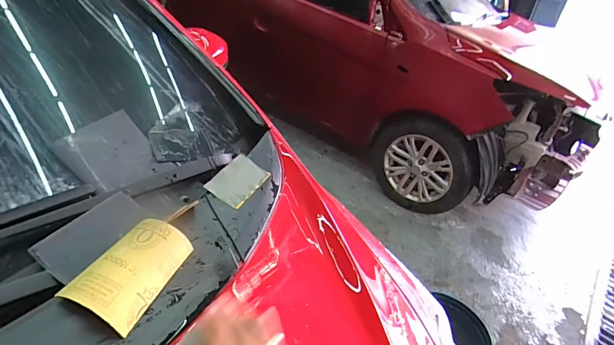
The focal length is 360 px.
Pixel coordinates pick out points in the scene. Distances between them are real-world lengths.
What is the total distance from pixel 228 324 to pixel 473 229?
2143 mm

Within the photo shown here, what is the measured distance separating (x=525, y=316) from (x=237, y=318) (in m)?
1.78

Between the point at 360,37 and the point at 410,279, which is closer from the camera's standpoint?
the point at 410,279

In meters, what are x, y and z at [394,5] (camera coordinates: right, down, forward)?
(0.528, -1.003, 2.174)

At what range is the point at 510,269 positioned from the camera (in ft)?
6.62

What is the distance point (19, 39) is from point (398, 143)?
1956mm

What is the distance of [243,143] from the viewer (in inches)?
31.51

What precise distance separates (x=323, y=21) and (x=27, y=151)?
7.312 feet

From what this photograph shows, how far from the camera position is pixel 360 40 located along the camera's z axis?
7.813 ft

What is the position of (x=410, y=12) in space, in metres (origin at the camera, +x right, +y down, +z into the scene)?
(0.610, -0.940, 2.127)

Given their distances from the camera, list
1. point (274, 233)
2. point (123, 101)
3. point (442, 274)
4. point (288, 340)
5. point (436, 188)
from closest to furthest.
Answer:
point (288, 340) < point (274, 233) < point (123, 101) < point (442, 274) < point (436, 188)

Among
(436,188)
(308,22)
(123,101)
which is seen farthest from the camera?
(308,22)

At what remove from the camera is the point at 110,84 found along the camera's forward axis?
713mm

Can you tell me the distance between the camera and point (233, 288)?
0.51 m

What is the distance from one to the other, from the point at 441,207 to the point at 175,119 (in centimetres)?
186.3

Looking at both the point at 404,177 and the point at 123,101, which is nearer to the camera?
the point at 123,101

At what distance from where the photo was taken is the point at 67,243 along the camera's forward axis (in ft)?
1.66

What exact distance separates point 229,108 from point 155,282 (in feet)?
1.55

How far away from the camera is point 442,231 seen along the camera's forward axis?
218.4 centimetres

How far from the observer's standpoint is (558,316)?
1773 mm

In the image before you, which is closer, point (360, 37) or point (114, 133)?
point (114, 133)

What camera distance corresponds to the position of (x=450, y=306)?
131.6 centimetres

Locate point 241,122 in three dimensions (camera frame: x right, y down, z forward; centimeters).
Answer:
(-14.8, -11.3, 82.4)
